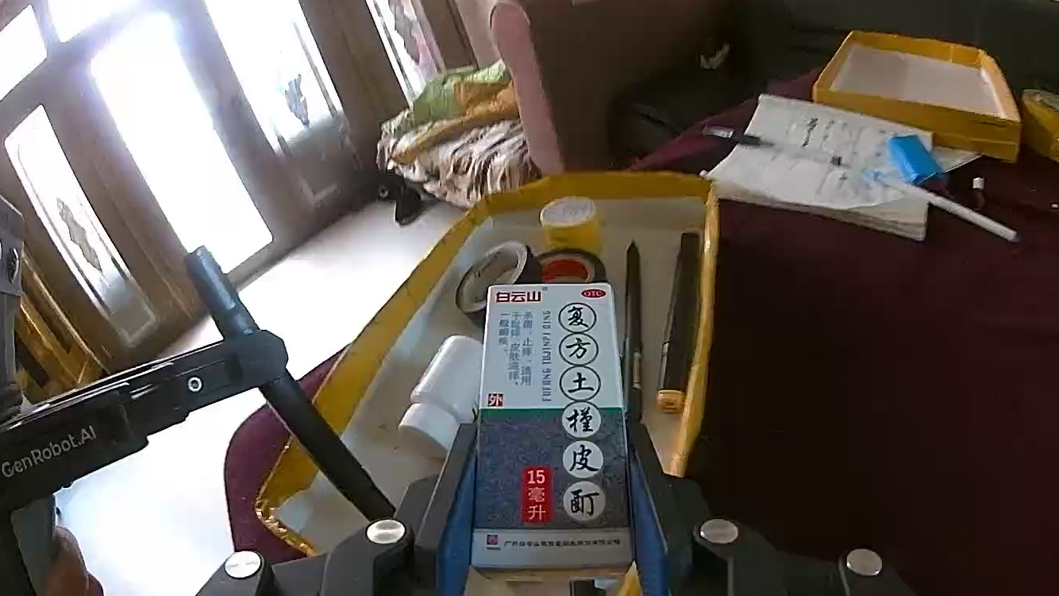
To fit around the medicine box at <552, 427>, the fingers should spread 0.036 m.
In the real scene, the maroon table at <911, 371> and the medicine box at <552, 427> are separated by 0.209 m, point to point.
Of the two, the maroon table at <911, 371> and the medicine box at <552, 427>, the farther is the maroon table.
